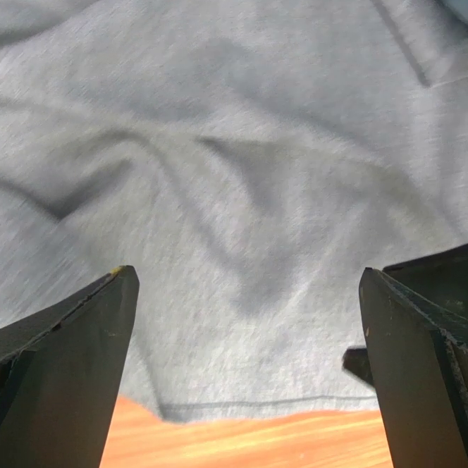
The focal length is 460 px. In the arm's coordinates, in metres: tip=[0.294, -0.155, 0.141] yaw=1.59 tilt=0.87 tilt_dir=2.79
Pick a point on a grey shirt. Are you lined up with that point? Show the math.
Grey shirt: pixel (220, 125)
Spot straight below the gripper: (160, 235)
Error right in the picture ≈ 0.036 m
Error up in the picture ≈ 0.065 m
Picture right, in the arm's axes = (cos(yaw), sin(yaw)) = (cos(1.59), sin(1.59)) = (-0.019, 1.000)
Picture up, in the arm's axes = (-sin(yaw), cos(yaw)) = (-1.000, -0.019)
Move = error right × picture right + error up × picture up = 0.036 × (-0.019, 1.000) + 0.065 × (-1.000, -0.019) = (-0.066, 0.035) m
Target = tip + move = (0.294, -0.155) + (-0.066, 0.035) = (0.228, -0.120) m
Length of the move = √((-0.066)² + 0.035²) = 0.075 m
Lined up (within 0.02 m)? 0.075 ≥ 0.02, so no
